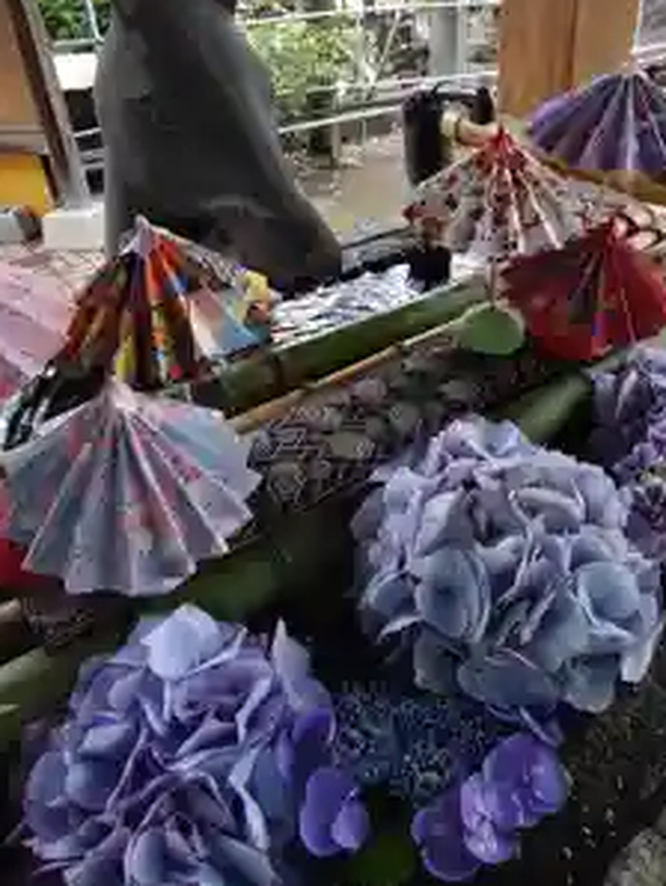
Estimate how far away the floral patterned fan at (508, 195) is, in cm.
68.8
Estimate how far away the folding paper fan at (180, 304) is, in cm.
56.7
